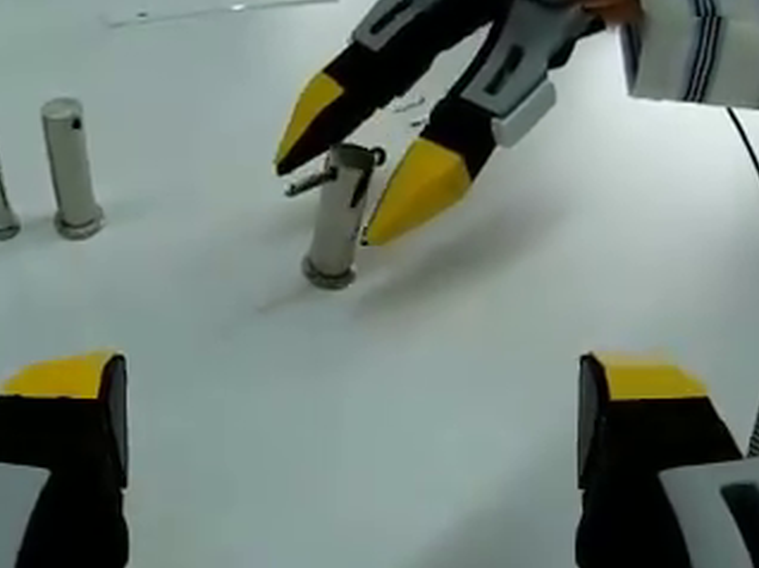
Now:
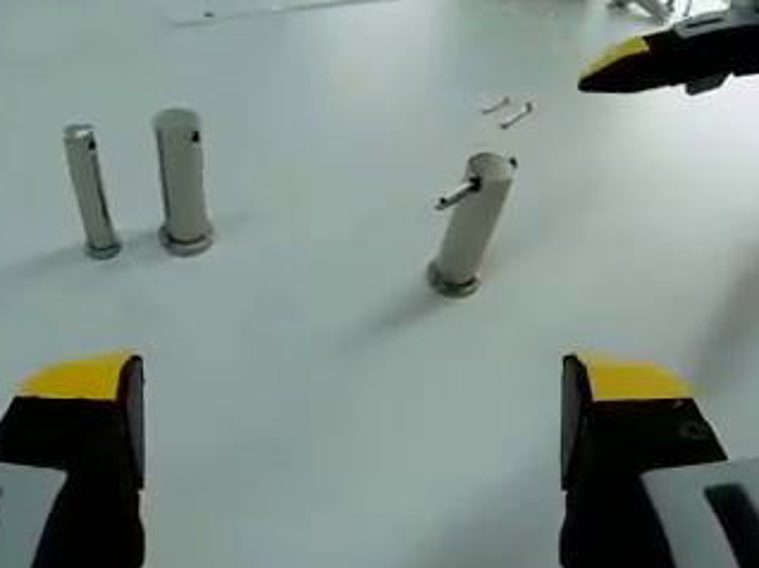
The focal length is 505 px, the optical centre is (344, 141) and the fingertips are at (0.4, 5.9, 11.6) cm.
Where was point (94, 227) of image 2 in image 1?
out of view
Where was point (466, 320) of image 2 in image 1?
[340, 311]
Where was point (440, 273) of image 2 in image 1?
[314, 264]
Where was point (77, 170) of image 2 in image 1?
out of view
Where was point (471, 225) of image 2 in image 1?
[337, 216]
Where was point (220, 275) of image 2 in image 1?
[109, 259]
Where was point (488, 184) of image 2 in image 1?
[345, 173]
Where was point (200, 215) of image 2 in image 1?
[88, 200]
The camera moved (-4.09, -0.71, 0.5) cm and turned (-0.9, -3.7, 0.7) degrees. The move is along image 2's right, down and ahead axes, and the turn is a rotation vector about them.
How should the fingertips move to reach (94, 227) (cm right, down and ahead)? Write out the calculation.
Same point in image 1: out of view, so can't triangulate
Depth ≈ 20.2 cm
Right of the camera ≈ -11.1 cm
Down from the camera ≈ 3.8 cm
From the fingertips = (right, down, depth) − fingertips = (-11.1, 3.8, 20.2) − (0.4, 5.9, 11.6) = (-11.5, -2.1, 8.6) cm
Between the fingers? no
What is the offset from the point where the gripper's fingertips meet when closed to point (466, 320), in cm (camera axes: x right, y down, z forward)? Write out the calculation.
Same point in image 1: (340, 311)
Lens distortion: too large to triangulate
Depth ≈ 20.6 cm
Right of the camera ≈ 5.3 cm
Down from the camera ≈ 7.8 cm
From the fingertips = (right, down, depth) − fingertips = (5.3, 7.8, 20.6) − (0.4, 5.9, 11.6) = (4.9, 1.9, 9.0) cm
Between the fingers? no
